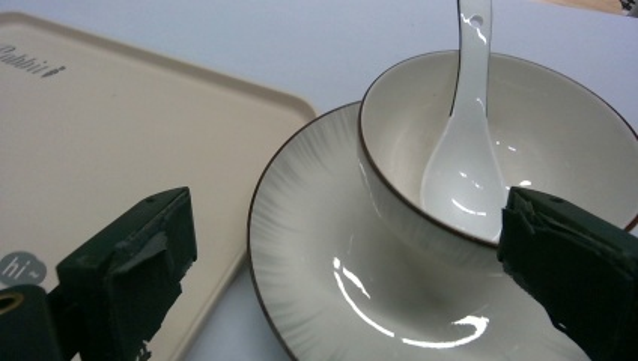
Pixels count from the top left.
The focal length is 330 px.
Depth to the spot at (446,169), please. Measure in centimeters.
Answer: 17.4cm
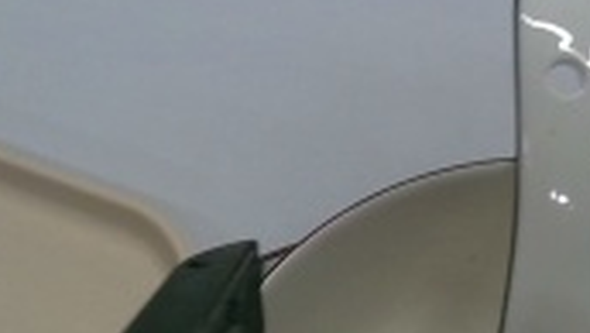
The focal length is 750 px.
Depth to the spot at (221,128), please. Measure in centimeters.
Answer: 24.0cm
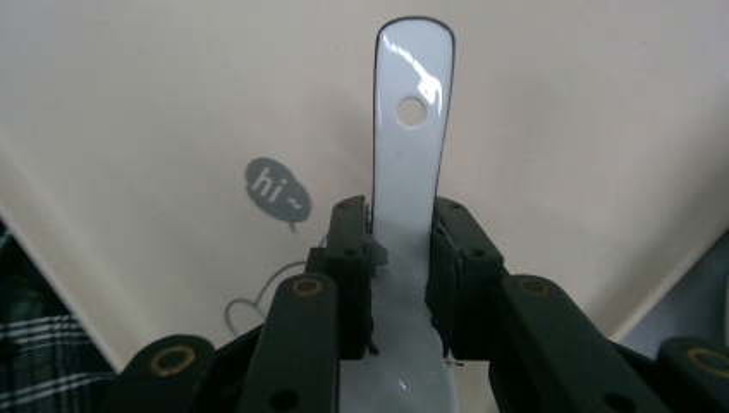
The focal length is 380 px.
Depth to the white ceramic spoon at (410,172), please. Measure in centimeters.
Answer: 8.3cm
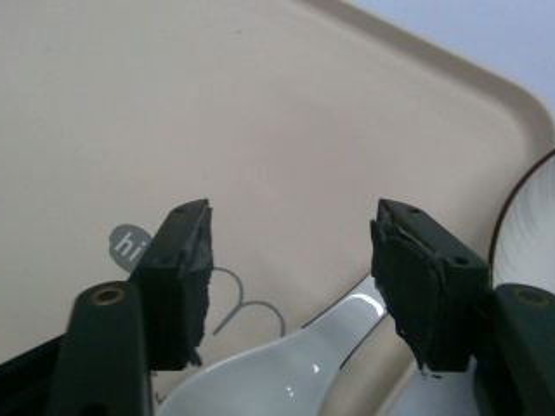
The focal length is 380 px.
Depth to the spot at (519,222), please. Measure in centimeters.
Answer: 14.4cm
